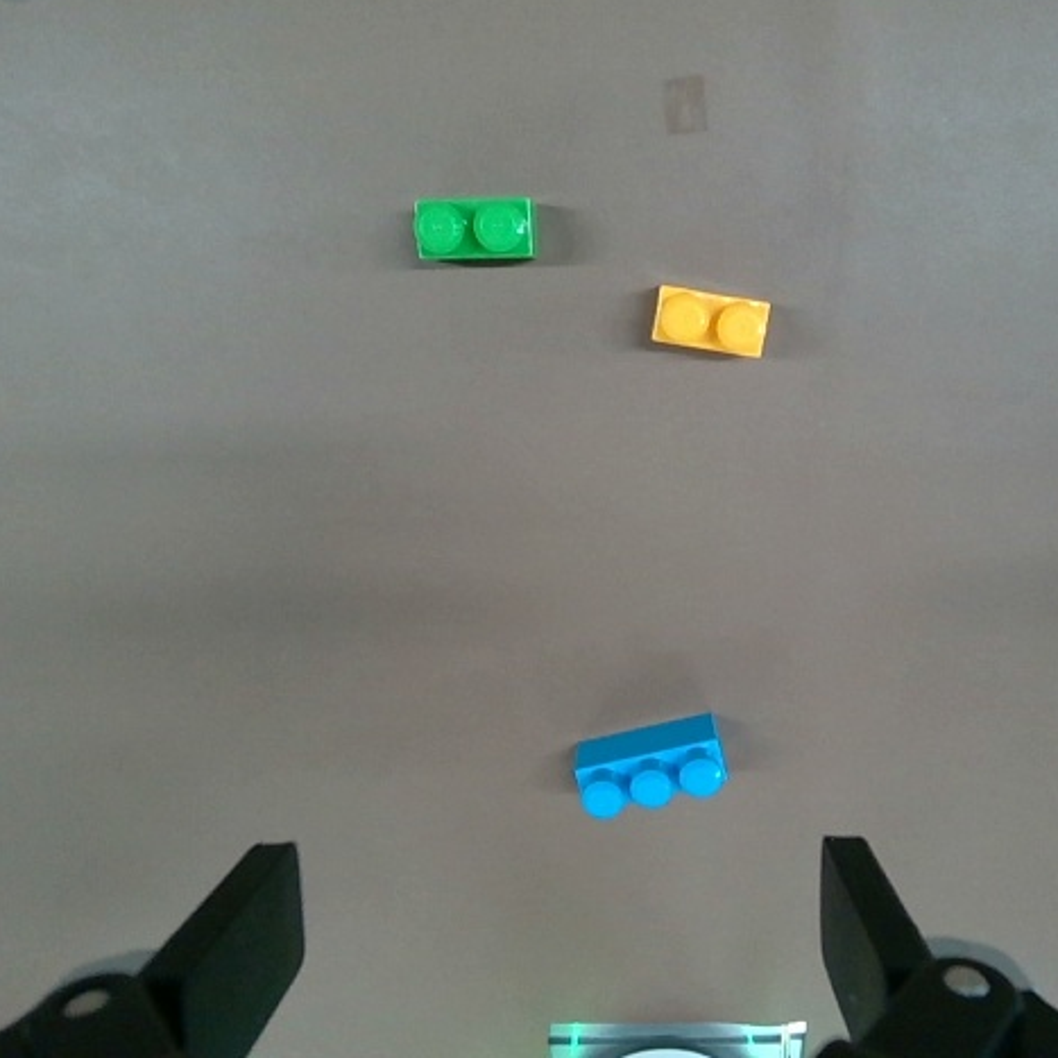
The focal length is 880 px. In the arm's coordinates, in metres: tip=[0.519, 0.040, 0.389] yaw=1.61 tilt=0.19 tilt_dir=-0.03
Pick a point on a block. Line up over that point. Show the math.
Block: at (642, 764)
Spot straight below the gripper: (611, 450)
Error right in the picture ≈ 0.016 m
Error up in the picture ≈ -0.194 m
Picture right, in the arm's axes = (cos(yaw), sin(yaw)) = (cos(1.61), sin(1.61)) = (-0.039, 0.999)
Picture up, in the arm's axes = (-sin(yaw), cos(yaw)) = (-0.999, -0.039)
Move = error right × picture right + error up × picture up = 0.016 × (-0.039, 0.999) + (-0.194) × (-0.999, -0.039) = (0.193, 0.024) m
New position = tip + move = (0.519, 0.040) + (0.193, 0.024) = (0.712, 0.064) m
Length of the move = √(0.193² + 0.024²) = 0.194 m
Lined up to begin with (within 0.02 m)? 0.194 ≥ 0.02, so no
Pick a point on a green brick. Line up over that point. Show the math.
Green brick: at (456, 229)
Spot straight below the gripper: (611, 450)
Error right in the picture ≈ -0.078 m
Error up in the picture ≈ 0.129 m
Picture right, in the arm's axes = (cos(yaw), sin(yaw)) = (cos(1.61), sin(1.61)) = (-0.039, 0.999)
Picture up, in the arm's axes = (-sin(yaw), cos(yaw)) = (-0.999, -0.039)
Move = error right × picture right + error up × picture up = -0.078 × (-0.039, 0.999) + 0.129 × (-0.999, -0.039) = (-0.126, -0.083) m
New position = tip + move = (0.519, 0.040) + (-0.126, -0.083) = (0.393, -0.043) m
Length of the move = √((-0.126)² + (-0.083)²) = 0.151 m
Lined up to begin with (within 0.02 m)? 0.151 ≥ 0.02, so no
